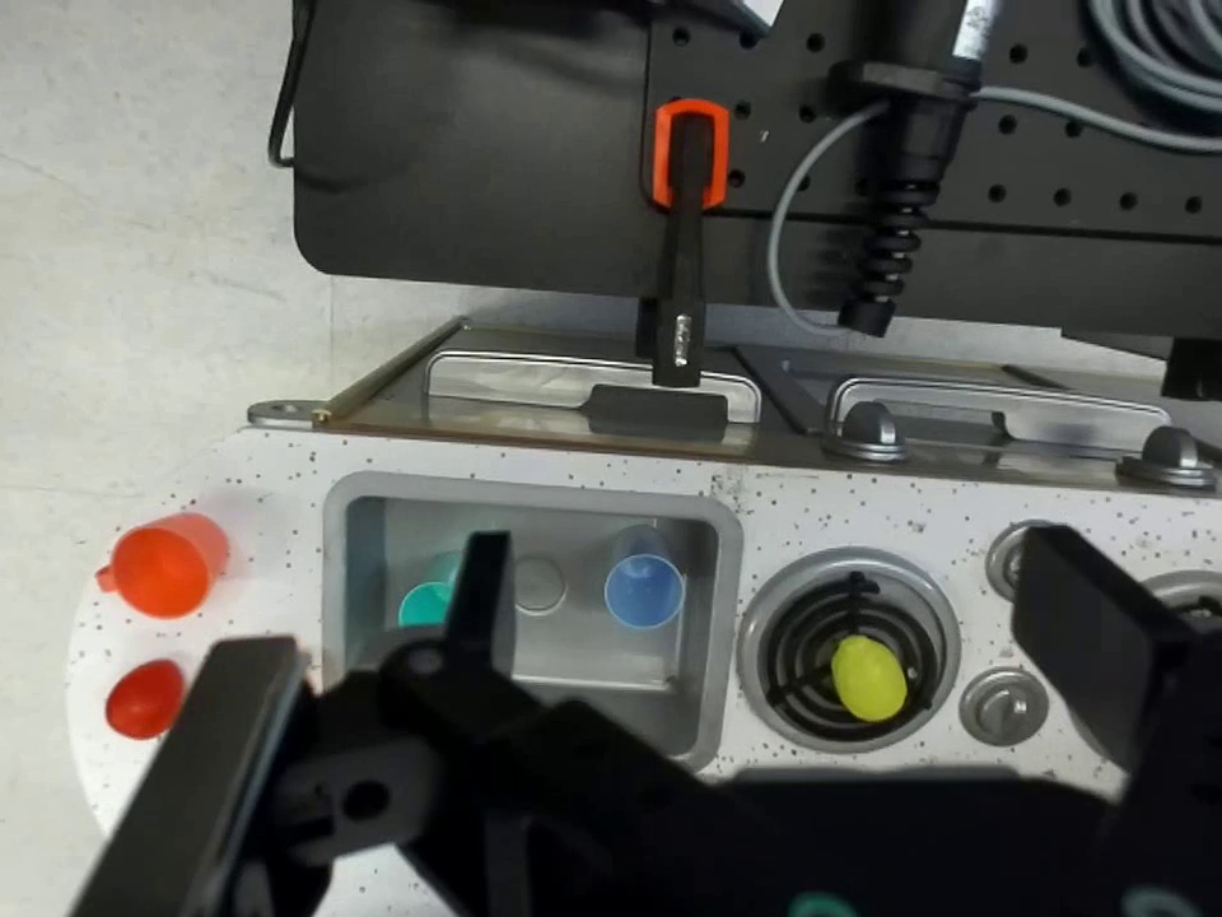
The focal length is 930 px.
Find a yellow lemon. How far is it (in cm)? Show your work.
Position in the image: (870, 679)
Opposite edges: (855, 636), (883, 720)
Apparent size = √((883 - 855)² + (720 - 636)²) = 89 px
Physical size ≈ 5.2 cm
Depth = focal length · physical size / apparent size = 930 · 5.2 / 89 = 54.3 cm
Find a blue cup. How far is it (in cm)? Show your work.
Position in the image: (643, 594)
Opposite edges: (607, 576), (682, 576)
Apparent size = 682 - 607 = 75 px
Physical size ≈ 4.5 cm
Depth = focal length · physical size / apparent size = 930 · 4.5 / 75 = 55.8 cm
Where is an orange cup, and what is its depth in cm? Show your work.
Position in the image: (168, 558)
Opposite edges: (136, 609), (196, 513)
Apparent size = √((196 - 136)² + (609 - 513)²) = 113 px
Physical size ≈ 6.3 cm
Depth = focal length · physical size / apparent size = 930 · 6.3 / 113 = 51.8 cm
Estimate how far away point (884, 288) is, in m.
0.344
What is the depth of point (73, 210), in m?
1.058
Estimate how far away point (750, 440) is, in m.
0.602
